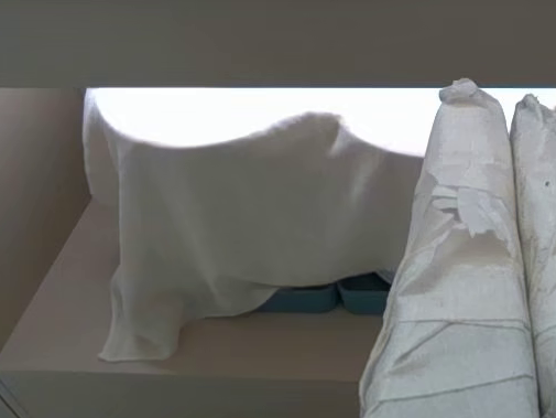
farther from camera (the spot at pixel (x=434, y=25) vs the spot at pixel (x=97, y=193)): the spot at pixel (x=97, y=193)
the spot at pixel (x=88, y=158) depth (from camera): 86.4 cm
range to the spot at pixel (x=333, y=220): 74.0 cm
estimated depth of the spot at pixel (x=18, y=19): 53.0 cm
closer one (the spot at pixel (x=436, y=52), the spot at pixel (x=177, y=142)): the spot at pixel (x=436, y=52)
